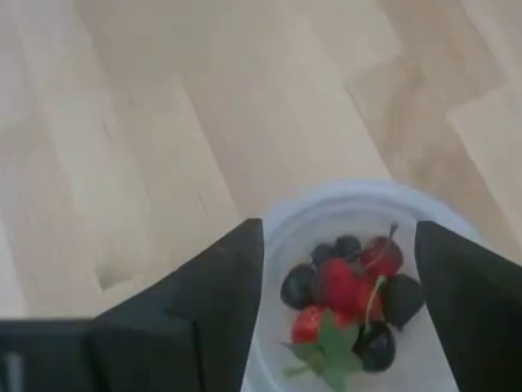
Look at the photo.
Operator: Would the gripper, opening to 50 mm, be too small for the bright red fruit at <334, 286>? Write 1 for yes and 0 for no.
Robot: 0
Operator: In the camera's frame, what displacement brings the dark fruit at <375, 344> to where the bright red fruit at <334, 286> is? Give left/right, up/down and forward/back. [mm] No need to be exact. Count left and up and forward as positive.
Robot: [20, 28, 3]
